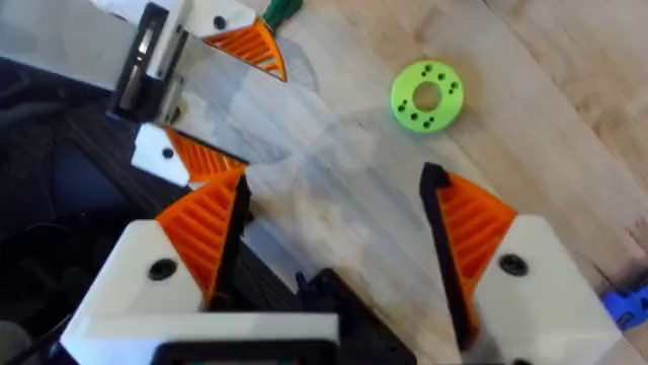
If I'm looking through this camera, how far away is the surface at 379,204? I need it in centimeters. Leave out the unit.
51.4

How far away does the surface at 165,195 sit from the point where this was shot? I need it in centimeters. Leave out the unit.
141.0

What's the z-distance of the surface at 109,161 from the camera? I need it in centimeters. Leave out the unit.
141.1

